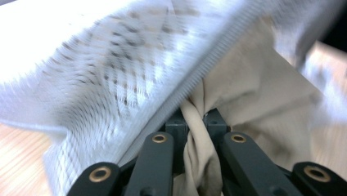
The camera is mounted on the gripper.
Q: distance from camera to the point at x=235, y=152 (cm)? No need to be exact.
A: 6 centimetres
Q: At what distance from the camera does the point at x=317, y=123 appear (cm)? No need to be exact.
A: 23 centimetres
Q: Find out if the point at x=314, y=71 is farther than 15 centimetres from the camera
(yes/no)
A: Yes
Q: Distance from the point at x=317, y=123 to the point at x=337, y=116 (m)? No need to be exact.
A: 0.04 metres
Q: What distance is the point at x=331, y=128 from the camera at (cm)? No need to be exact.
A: 23 centimetres
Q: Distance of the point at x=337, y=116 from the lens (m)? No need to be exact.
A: 0.25 metres
